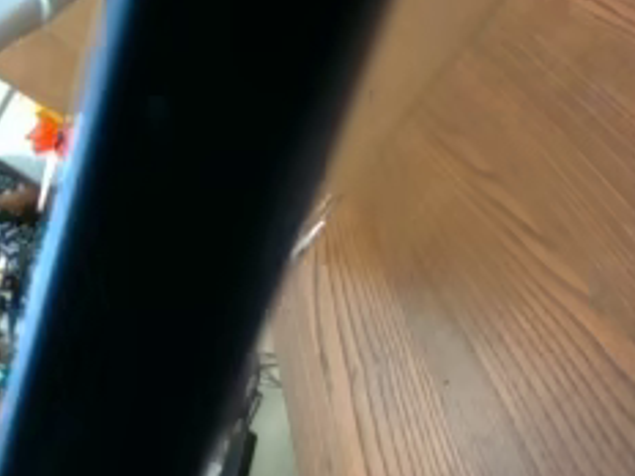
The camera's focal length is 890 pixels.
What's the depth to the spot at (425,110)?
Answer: 0.87 metres
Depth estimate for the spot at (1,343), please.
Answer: 2.41 metres
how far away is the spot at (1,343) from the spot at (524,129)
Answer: 2.02 metres
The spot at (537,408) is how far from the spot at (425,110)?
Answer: 0.38 metres
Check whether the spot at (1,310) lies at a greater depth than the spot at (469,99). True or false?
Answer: true
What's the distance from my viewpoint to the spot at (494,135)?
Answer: 0.75 metres
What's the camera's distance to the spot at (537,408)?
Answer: 0.55 metres
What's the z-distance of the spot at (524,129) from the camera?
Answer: 0.71 metres
